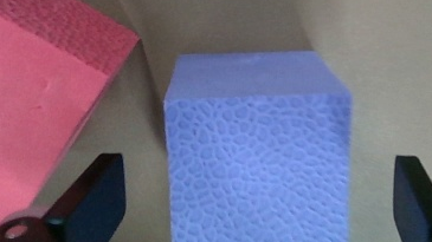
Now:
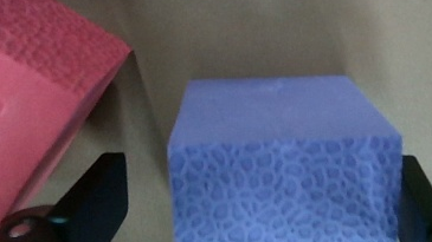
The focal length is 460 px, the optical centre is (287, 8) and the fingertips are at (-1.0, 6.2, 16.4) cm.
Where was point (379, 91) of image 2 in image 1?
[342, 64]
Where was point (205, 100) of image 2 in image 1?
[193, 69]
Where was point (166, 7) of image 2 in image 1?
out of view
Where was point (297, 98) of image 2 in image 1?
[270, 67]
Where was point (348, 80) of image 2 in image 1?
[315, 54]
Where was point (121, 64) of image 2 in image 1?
[132, 50]
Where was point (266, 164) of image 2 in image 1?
[242, 115]
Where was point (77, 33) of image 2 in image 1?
[96, 25]
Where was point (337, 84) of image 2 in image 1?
[305, 57]
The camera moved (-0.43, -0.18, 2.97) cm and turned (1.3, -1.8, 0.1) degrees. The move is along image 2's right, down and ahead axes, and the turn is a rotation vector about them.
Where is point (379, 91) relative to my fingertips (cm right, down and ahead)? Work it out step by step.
Match in image 1: (342, 64)
Lens distortion: small
With the camera's turn undone = (342, 64) rotated by (-1.3, 1.8, -0.1) degrees = (357, 75)
Parallax in x = 357 - 379 = -22 px
Pixels from centre = 357 - 287 = 70 px
Depth = (focal length × move right - pixels from centre × move ahead) / parallax = (460 × (-0.43) - 70 × 2.97) / (-22) = (-197.8 - 207.9) / (-22) = -405.7 / (-22) = 18.4 cm
Right of the camera = (x - centre x) × depth / focal length = (379 - 287) × 18.4 / 460 = 3.7 cm
Down from the camera = (y - centre y) × depth / focal length = (91 - 8) × 18.4 / 460 = 3.3 cm
From the fingertips = (right, down, depth) - fingertips = (3.7, 3.3, 18.4) - (-1.0, 6.2, 16.4) = (4.7, -2.9, 2.0) cm
Would closing now pinch that exact spot? no
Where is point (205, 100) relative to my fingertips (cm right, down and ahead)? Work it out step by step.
Match in image 1: (193, 69)
Lens distortion: small
With the camera's turn undone = (193, 69) rotated by (-1.3, 1.8, -0.1) degrees = (208, 79)
Parallax in y = 79 - 100 = -21 px
Pixels from centre = 79 - 8 = 71 px
Depth = (focal length × move down - pixels from centre × move ahead) / parallax = (460 × (-0.18) - 71 × 2.97) / (-21) = (-82.8 - 210.87) / (-21) = -293.67 / (-21) = 14.0 cm
Right of the camera = (x - centre x) × depth / focal length = (205 - 287) × 14.0 / 460 = -2.5 cm
Down from the camera = (y - centre y) × depth / focal length = (100 - 8) × 14.0 / 460 = 2.8 cm
From the fingertips = (right, down, depth) - fingertips = (-2.5, 2.8, 14.0) - (-1.0, 6.2, 16.4) = (-1.5, -3.4, -2.4) cm
Would closing now pinch that exact spot? no
